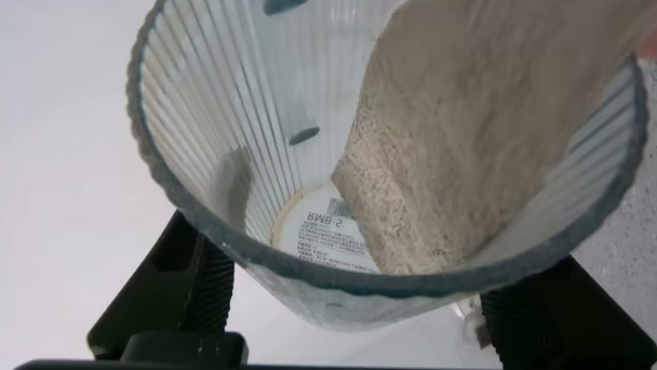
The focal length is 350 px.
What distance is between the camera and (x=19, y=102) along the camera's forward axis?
0.361 m

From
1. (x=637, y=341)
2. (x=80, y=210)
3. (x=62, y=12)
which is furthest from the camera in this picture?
(x=80, y=210)

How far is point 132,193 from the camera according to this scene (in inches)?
17.01

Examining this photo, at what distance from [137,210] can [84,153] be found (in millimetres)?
93

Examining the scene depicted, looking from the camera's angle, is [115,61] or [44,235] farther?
[44,235]

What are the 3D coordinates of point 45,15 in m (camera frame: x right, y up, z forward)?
(-0.273, 0.164, 0.325)

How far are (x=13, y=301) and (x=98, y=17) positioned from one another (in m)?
0.436

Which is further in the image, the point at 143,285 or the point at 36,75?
the point at 36,75

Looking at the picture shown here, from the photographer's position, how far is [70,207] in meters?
0.429

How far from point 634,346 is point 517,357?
23 mm

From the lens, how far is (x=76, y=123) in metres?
0.379

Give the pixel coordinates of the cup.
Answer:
(386, 149)

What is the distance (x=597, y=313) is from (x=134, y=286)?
96mm

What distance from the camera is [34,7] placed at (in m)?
0.322

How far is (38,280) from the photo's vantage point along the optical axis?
47.7 cm

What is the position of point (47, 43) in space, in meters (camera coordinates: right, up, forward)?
(-0.282, 0.141, 0.337)

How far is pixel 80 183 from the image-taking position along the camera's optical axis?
0.415m

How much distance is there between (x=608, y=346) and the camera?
6.6cm
